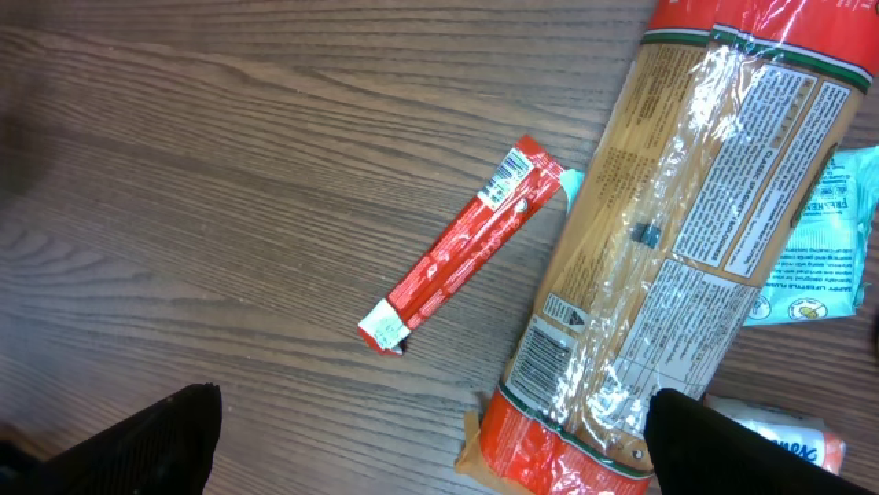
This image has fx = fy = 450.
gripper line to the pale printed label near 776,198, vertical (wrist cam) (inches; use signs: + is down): -0.7
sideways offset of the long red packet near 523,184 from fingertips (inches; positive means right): 1.8
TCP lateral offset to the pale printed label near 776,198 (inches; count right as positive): 5.0
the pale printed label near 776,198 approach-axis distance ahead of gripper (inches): 3.5
